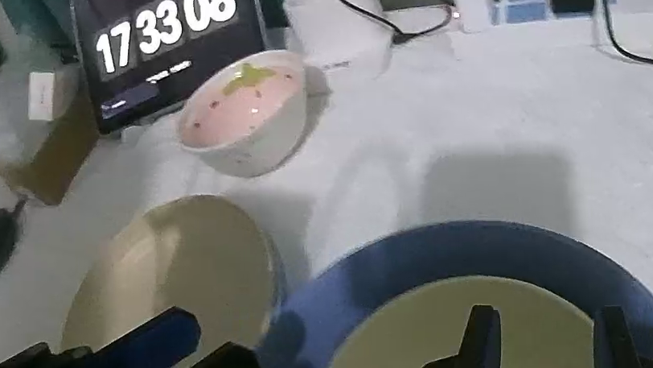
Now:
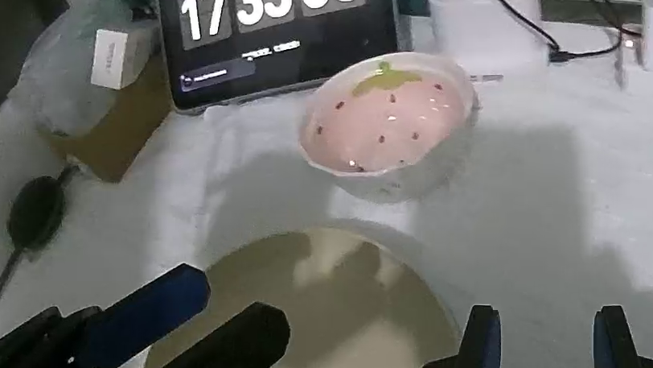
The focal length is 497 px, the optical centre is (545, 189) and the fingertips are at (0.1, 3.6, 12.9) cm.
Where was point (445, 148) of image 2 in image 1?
[289, 121]
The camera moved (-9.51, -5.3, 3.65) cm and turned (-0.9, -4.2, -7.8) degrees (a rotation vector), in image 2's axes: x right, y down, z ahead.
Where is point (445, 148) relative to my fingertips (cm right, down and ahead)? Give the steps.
Match in image 1: (289, 121)
Lens distortion: too large to triangulate
Depth by eye ≈ 29.2 cm
Right of the camera = (x - centre x) × depth / focal length = (445 - 545) × 29.2 / 497 = -5.9 cm
Down from the camera = (y - centre y) × depth / focal length = (148 - 189) × 29.2 / 497 = -2.4 cm
From the fingertips = (right, down, depth) - fingertips = (-5.9, -2.4, 29.2) - (0.1, 3.6, 12.9) = (-6.0, -6.0, 16.3) cm
Between the fingers? no
